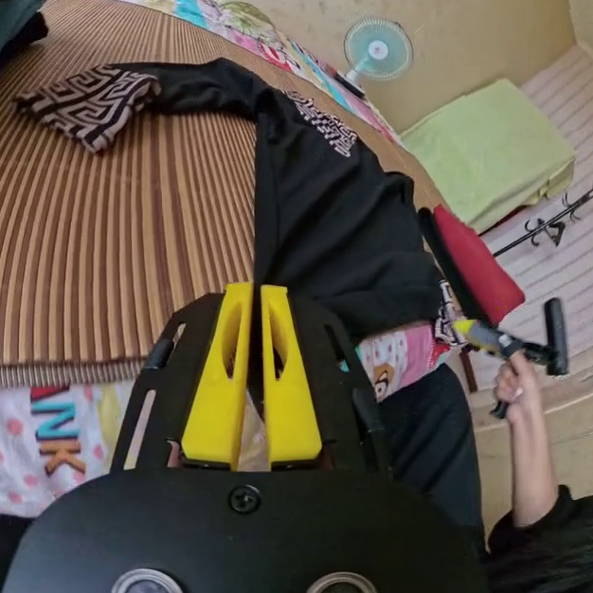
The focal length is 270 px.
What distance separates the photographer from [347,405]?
2.96 inches

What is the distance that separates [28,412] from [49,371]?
0.03 m

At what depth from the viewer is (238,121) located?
0.34 metres

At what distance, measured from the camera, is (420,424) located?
1.674ft

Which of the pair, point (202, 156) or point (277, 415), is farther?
point (202, 156)

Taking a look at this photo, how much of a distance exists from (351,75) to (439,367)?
1759 mm

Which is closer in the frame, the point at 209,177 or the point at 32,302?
the point at 32,302

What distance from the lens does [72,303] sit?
5.12 inches

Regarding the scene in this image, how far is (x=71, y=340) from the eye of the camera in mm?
122

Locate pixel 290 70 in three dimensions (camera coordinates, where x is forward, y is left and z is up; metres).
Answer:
(0.778, -0.009, 0.826)

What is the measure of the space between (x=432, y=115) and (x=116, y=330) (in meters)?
2.93

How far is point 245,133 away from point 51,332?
13.88 inches

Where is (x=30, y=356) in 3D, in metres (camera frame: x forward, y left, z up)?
(0.101, 0.148, -0.036)

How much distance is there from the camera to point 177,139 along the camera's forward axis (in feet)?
0.82

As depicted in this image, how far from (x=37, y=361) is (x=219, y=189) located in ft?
0.74

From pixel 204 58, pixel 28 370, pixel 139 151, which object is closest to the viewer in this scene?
pixel 28 370

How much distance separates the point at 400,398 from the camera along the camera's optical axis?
0.55 meters

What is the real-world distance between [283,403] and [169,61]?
0.57m

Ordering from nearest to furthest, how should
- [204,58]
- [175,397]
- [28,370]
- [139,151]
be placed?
[175,397], [28,370], [139,151], [204,58]

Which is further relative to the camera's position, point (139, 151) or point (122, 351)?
point (139, 151)

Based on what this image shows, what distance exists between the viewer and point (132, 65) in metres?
0.25

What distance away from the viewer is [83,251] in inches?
5.76

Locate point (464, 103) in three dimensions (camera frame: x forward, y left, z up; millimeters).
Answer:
(1833, -1627, 1722)
